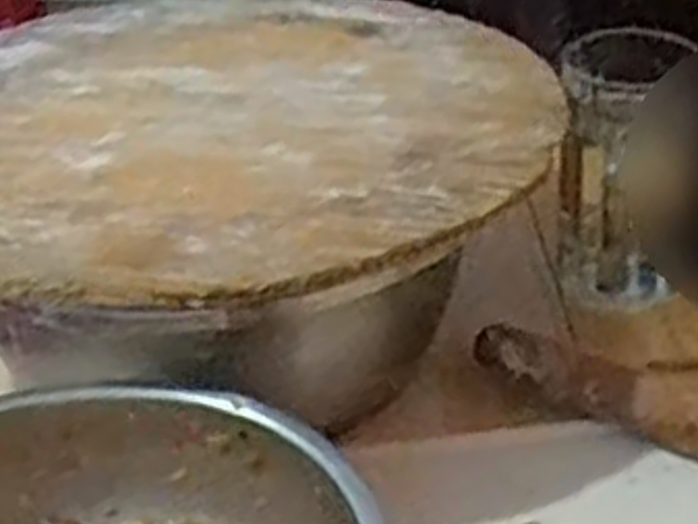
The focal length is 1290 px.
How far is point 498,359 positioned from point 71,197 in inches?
8.93

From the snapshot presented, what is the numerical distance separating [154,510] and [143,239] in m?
0.118

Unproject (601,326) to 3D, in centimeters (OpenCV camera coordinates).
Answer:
(14.0, 3.6, 71.2)

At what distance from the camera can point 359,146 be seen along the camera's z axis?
2.065 ft

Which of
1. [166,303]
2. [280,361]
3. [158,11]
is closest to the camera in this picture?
[166,303]

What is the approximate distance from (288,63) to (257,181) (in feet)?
0.487

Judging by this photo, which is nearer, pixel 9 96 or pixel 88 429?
pixel 88 429

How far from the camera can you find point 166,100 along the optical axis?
0.686 metres

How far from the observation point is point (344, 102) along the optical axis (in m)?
0.679

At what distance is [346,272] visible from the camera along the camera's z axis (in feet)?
1.758

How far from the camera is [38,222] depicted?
0.580 m

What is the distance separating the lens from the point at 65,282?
1.766 ft

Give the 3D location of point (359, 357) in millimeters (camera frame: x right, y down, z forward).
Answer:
(5, 49, 668)

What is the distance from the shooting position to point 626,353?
689 mm

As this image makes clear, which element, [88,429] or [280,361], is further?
[280,361]

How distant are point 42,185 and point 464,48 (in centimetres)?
26.0

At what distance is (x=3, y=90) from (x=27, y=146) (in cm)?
7.9

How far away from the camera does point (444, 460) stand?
61.4 cm

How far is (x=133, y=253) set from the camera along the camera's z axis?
55.2 centimetres

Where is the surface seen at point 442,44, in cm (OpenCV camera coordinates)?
(5.4, -12.5, 74.5)

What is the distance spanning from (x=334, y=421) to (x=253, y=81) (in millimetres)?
188

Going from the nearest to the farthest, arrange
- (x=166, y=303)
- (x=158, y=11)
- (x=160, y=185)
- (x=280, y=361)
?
(x=166, y=303) < (x=160, y=185) < (x=280, y=361) < (x=158, y=11)
